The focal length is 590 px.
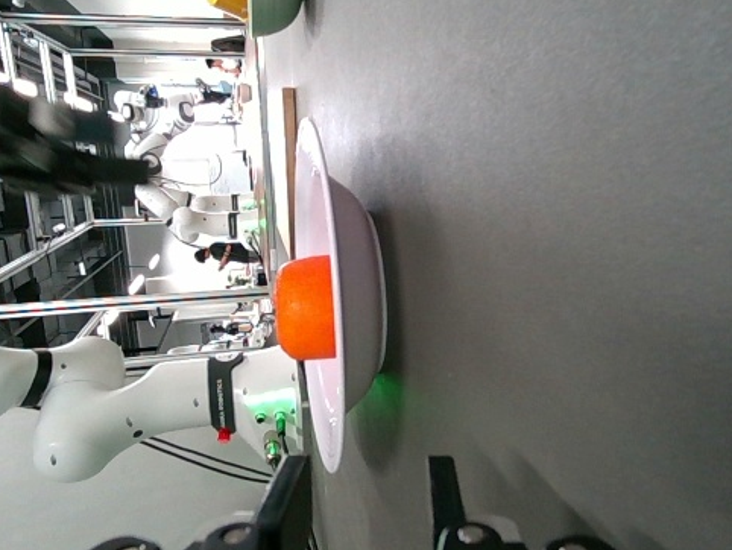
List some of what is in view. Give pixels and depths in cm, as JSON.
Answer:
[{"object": "plate", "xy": [342, 318], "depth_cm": 27.4}, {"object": "orange", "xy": [306, 307], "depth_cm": 34.5}]

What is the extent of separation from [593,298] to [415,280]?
14.2 cm

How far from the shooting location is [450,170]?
0.22m

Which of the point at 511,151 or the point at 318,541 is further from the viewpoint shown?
the point at 318,541

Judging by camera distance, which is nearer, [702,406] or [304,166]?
[702,406]

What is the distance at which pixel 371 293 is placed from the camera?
0.30 meters

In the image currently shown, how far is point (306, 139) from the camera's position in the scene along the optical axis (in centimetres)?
35.9

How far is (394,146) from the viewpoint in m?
0.29

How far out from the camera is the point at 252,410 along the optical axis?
0.91m

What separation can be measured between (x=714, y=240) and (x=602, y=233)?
0.03 meters

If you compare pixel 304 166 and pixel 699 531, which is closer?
pixel 699 531

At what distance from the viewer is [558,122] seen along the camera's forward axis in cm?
14.1

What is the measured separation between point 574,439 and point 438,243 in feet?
0.36

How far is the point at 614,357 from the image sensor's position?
12.4 cm

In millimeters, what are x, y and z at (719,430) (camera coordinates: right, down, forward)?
(60, 26, 95)

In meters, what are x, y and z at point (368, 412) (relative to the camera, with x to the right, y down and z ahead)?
(0.002, 0.096, 0.410)

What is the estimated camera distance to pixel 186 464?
41.58 inches

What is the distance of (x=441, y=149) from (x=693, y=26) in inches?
5.18
